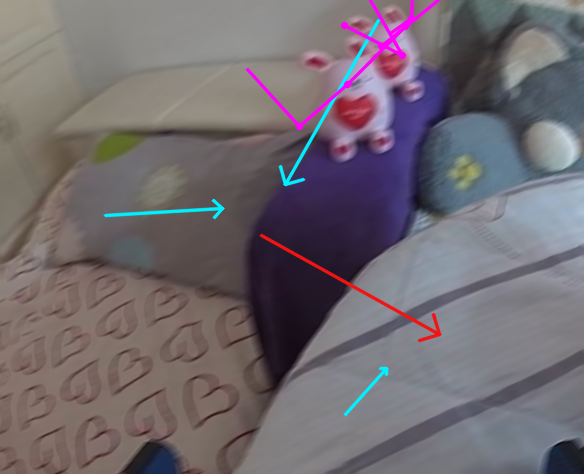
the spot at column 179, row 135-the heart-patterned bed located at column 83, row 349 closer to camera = heart-patterned bed located at column 83, row 349
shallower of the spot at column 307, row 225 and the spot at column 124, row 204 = spot at column 307, row 225
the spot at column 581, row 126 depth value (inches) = 24
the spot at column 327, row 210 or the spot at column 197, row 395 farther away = spot at column 197, row 395
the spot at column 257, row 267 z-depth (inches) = 21
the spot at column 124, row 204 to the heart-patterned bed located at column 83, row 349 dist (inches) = 12
